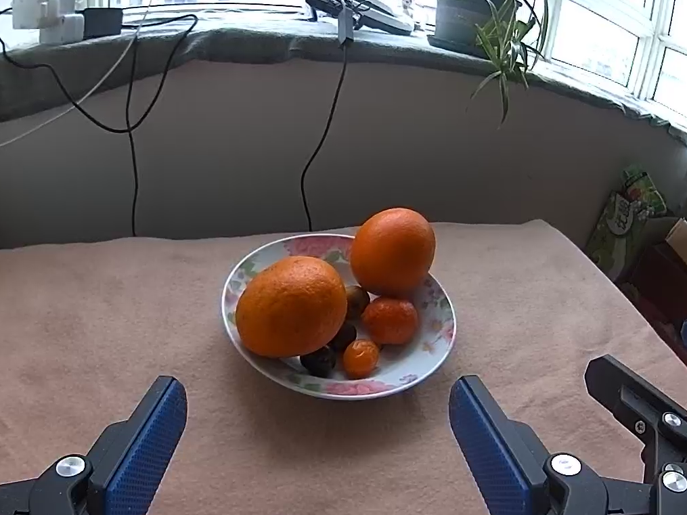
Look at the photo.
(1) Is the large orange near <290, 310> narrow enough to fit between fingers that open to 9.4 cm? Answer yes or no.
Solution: yes
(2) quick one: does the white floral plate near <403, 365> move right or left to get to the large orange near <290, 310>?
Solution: left
